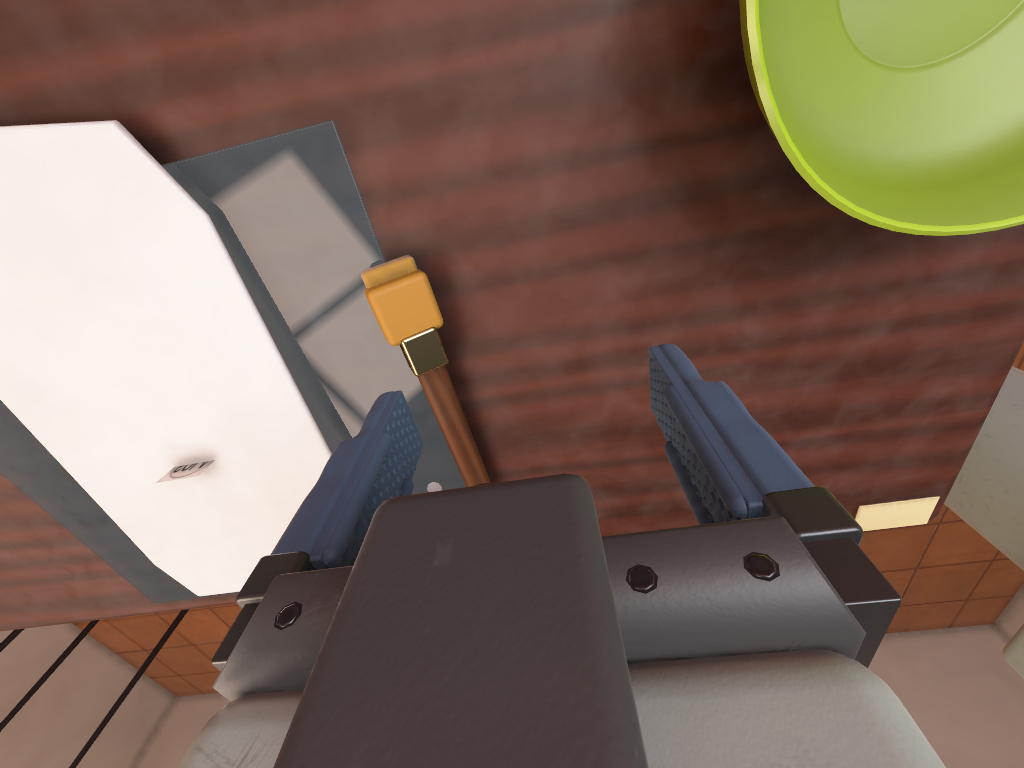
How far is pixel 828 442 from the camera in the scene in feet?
1.452

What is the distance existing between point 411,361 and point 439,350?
0.087ft

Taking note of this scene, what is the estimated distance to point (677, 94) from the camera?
0.927 feet

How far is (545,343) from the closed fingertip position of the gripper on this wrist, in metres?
0.232

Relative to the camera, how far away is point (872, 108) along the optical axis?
270mm

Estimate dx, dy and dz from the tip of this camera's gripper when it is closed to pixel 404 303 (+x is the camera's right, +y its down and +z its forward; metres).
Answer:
(-0.095, -0.073, 0.171)

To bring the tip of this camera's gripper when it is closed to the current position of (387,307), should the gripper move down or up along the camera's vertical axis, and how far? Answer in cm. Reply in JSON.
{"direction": "up", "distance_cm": 6.8}

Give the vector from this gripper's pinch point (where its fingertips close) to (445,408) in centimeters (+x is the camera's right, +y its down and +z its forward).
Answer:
(-7.2, 1.8, 23.5)

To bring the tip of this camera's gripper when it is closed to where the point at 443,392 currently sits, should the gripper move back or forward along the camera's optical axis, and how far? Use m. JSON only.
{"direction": "forward", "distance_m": 0.227}

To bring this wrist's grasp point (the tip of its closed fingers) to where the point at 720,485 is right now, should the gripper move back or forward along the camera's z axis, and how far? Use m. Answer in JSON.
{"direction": "back", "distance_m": 0.070}

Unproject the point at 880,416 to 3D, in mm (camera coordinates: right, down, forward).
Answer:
(394, 35, 424)

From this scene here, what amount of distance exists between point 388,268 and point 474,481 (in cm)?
24.5

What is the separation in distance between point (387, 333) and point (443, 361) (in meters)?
0.056

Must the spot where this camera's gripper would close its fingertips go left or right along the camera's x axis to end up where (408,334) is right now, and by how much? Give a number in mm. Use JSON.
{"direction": "left", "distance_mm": 95}

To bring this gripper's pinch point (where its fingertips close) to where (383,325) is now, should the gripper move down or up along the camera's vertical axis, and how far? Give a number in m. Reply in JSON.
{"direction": "up", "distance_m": 0.054}

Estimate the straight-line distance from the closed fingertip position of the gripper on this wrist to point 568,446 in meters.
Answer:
0.305

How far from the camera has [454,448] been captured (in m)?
0.418

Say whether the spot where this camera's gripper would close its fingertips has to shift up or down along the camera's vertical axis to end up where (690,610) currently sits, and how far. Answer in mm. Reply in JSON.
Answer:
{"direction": "down", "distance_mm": 27}

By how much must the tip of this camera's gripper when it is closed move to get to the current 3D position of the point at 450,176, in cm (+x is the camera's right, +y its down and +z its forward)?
(-5.4, -16.9, 15.3)

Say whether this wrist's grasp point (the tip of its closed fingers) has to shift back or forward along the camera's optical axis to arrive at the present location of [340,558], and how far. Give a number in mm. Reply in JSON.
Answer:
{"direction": "back", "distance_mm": 62}
